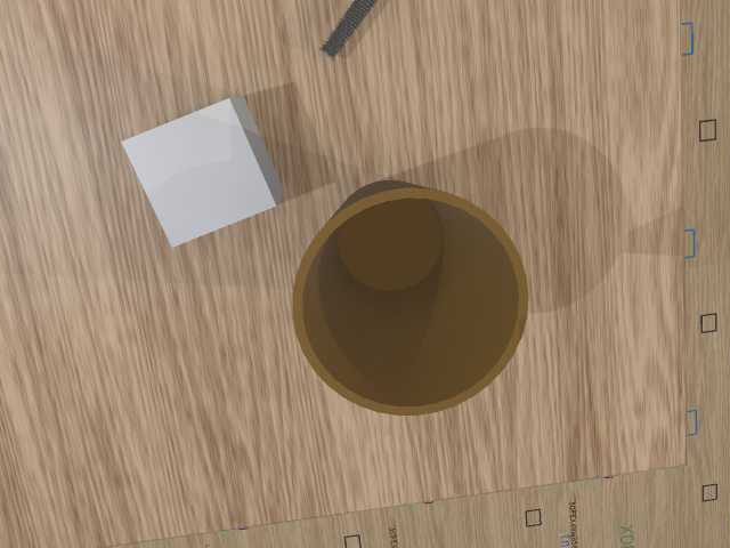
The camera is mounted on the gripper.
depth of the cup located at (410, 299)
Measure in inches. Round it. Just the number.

12

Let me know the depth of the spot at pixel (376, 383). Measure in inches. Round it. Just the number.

10

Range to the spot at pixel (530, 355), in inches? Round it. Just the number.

13

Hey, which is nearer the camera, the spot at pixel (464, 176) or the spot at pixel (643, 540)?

spot at pixel (464, 176)

